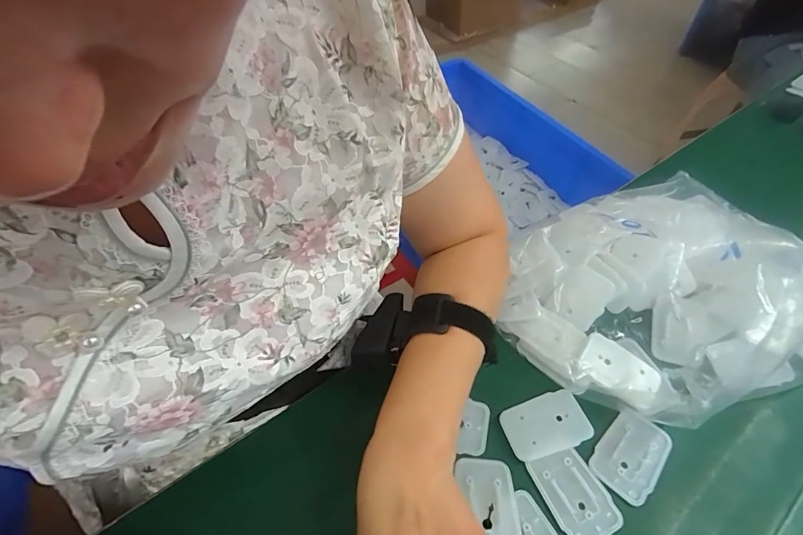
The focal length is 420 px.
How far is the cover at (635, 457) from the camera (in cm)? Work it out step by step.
Edge pixels: (656, 425), (609, 488)
True size: about 6.1 cm
Size in the image = sqrt((656 - 609)^2 + (488 - 425)^2) = 79 px
Depth = focal length * true size / size in the image = 420 * 6.1 / 79 = 32.4 cm
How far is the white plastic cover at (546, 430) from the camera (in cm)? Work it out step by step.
Edge pixels: (509, 442), (583, 411)
True size: about 6.6 cm
Size in the image = sqrt((583 - 509)^2 + (442 - 411)^2) = 80 px
Depth = focal length * true size / size in the image = 420 * 6.6 / 80 = 34.6 cm
